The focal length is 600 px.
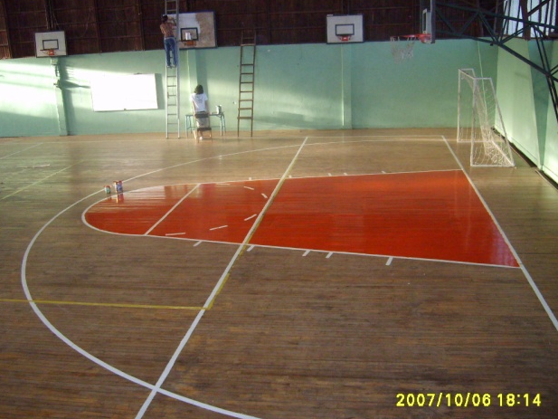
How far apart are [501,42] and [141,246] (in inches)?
289

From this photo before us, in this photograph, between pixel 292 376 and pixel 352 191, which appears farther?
pixel 352 191

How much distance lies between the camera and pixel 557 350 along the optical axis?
5.68 meters

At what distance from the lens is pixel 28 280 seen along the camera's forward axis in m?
7.98

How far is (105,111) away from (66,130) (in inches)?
67.6

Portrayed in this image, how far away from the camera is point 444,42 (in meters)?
20.4

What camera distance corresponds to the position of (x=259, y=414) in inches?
193

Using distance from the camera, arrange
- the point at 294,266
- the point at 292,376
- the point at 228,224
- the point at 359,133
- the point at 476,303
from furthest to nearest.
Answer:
1. the point at 359,133
2. the point at 228,224
3. the point at 294,266
4. the point at 476,303
5. the point at 292,376

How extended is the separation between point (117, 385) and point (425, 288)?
147 inches

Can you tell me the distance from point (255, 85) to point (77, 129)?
697 cm

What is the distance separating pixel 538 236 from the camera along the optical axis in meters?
8.90

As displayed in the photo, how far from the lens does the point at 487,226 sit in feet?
31.1

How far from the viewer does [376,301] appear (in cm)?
688

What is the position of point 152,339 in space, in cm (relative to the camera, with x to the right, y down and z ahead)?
(-130, 134, 620)

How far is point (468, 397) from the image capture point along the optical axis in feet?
16.4

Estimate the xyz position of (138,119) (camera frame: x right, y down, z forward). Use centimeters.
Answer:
(-515, -332, 2216)

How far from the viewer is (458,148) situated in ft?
53.7

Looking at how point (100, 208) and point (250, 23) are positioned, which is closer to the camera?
point (100, 208)

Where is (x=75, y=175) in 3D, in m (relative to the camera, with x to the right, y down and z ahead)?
(-4.97, -0.84, 14.72)

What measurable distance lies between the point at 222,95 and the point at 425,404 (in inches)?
700

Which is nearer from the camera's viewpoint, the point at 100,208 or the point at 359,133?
the point at 100,208

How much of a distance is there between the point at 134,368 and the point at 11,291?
288 cm

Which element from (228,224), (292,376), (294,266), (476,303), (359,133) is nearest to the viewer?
(292,376)
